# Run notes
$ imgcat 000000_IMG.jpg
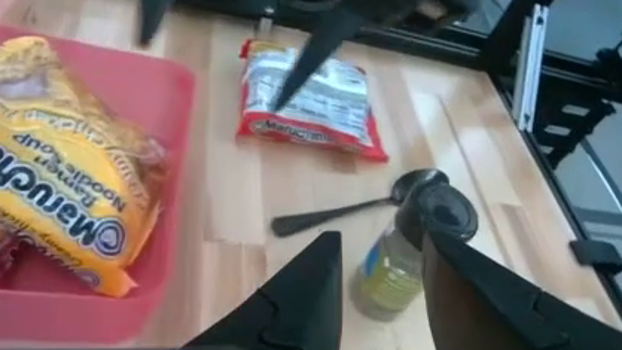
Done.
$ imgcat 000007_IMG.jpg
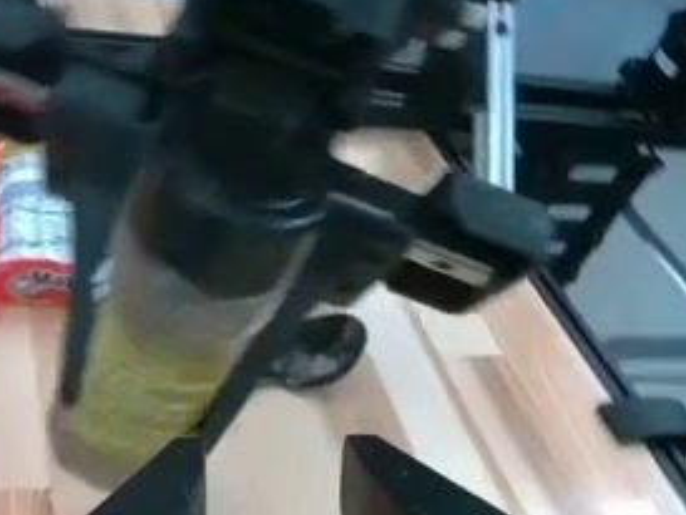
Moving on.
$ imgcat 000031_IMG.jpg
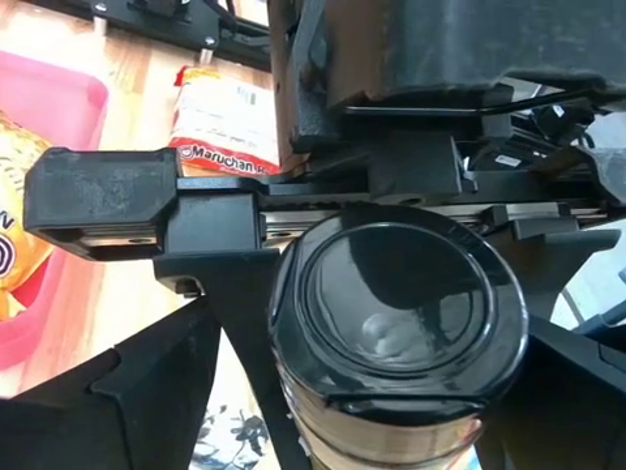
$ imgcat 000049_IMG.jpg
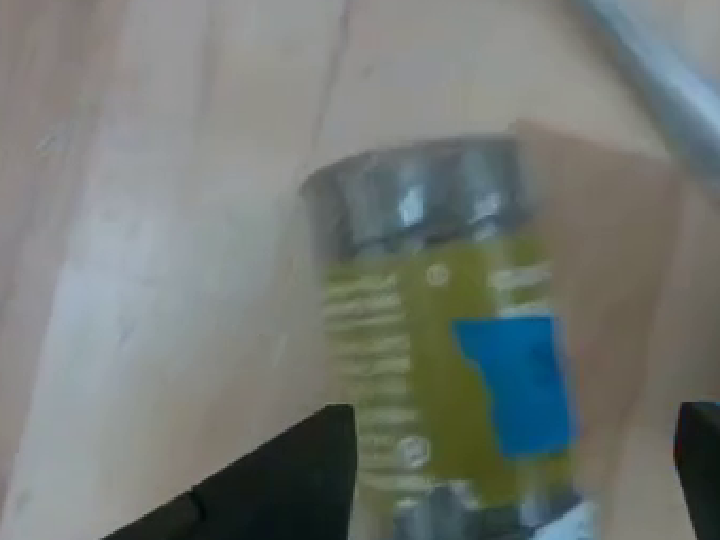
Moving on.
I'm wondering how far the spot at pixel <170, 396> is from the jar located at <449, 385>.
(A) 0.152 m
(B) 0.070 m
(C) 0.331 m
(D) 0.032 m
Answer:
(B)
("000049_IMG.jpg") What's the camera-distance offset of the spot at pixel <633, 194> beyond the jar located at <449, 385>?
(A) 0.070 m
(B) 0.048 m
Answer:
(B)
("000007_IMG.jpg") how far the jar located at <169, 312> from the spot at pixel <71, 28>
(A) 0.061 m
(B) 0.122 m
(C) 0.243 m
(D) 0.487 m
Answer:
(D)
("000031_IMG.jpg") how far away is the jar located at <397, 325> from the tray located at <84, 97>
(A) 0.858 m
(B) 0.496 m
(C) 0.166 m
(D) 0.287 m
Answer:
(D)
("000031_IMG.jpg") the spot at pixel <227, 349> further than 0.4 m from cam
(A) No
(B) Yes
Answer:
(A)
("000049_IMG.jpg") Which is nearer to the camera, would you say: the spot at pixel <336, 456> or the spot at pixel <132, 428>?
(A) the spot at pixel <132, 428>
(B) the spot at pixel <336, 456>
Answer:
(B)
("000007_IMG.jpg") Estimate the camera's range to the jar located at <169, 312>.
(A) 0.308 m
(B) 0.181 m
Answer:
(B)
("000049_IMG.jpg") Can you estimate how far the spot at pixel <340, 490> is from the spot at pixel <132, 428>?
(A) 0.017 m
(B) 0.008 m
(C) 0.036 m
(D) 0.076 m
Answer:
(D)
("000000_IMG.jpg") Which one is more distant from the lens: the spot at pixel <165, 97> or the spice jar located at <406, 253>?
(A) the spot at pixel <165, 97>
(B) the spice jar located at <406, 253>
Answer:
(A)
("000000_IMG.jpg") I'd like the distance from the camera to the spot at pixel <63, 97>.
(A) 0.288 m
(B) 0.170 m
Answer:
(A)
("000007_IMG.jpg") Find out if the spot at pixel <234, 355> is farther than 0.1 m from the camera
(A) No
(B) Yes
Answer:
(B)
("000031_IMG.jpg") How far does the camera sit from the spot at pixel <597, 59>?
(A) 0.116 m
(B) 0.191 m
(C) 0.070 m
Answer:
(C)
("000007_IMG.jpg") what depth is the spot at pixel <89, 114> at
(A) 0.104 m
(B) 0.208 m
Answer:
(B)
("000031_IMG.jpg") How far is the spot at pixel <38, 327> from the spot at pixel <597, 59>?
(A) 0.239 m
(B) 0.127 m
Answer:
(A)
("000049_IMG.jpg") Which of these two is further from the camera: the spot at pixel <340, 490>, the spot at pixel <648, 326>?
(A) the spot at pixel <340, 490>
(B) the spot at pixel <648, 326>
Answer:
(B)
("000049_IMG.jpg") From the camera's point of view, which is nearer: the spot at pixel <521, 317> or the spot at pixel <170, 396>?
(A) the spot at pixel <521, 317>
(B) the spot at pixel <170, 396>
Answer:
(A)
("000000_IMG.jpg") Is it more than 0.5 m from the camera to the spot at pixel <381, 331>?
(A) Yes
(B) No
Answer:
(B)
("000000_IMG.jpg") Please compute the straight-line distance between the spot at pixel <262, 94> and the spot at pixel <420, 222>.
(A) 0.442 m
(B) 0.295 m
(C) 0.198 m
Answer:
(C)
